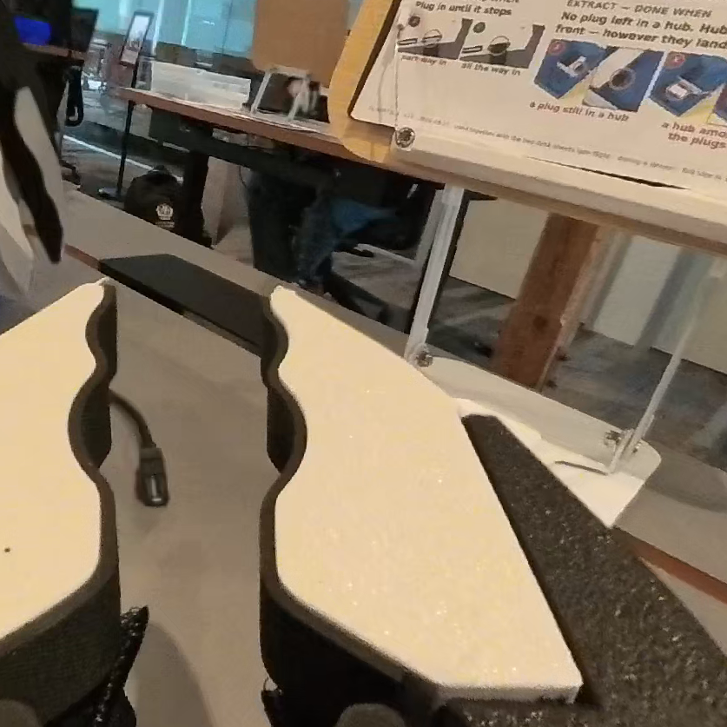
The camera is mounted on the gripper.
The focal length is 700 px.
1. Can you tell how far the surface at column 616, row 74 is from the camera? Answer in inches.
~15.9 inches
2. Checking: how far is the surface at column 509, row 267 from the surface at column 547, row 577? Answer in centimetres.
~409.2 centimetres
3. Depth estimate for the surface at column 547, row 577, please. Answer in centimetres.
~7.9 centimetres
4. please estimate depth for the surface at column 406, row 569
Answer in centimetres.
~7.6 centimetres
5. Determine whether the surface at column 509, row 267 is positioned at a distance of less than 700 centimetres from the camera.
yes
